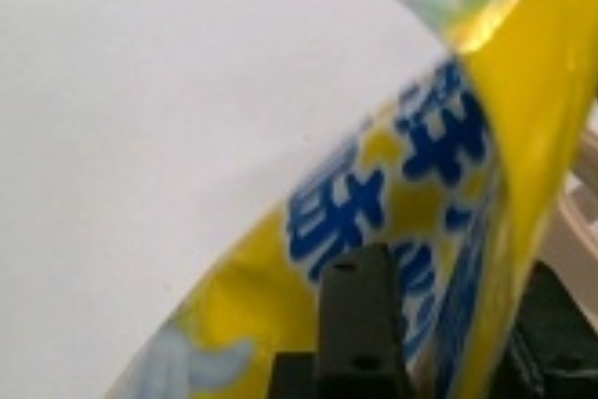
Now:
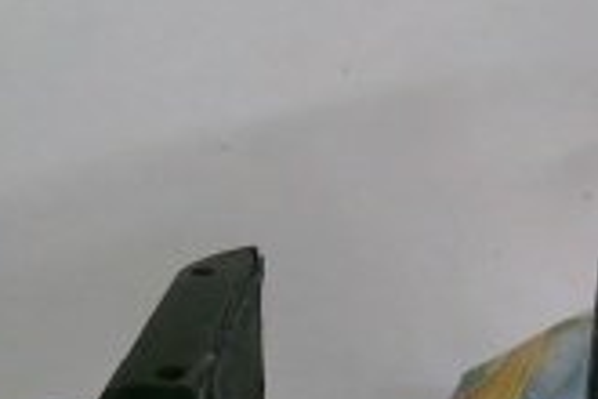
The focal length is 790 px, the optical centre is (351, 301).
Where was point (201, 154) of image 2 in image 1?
out of view
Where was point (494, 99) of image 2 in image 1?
[165, 109]
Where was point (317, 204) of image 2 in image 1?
out of view
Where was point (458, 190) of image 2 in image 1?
[117, 214]
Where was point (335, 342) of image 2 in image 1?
out of view
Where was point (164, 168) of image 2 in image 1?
out of view
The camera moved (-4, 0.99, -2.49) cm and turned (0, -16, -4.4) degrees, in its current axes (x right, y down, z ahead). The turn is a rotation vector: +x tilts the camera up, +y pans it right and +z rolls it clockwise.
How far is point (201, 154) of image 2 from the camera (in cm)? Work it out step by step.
Same point in image 1: out of view, so can't triangulate
Estimated depth ~ 24.8 cm
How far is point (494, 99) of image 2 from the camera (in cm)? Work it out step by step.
Same point in image 1: (165, 109)
Lens distortion: small
Corrected for the turn = (165, 109) rotated by (0, 16, 4.4) degrees = (404, 108)
Disparity in x = 404 - 494 = -90 px
Pixels from centre = 404 - 351 = 53 px
Depth = (focal length * move right - pixels from centre * move ahead) / disparity = (790 * (-4) - 53 * (-2.49)) / (-90) = (-3160 - (-131.97)) / (-90) = -3028.03 / (-90) = 33.6 cm
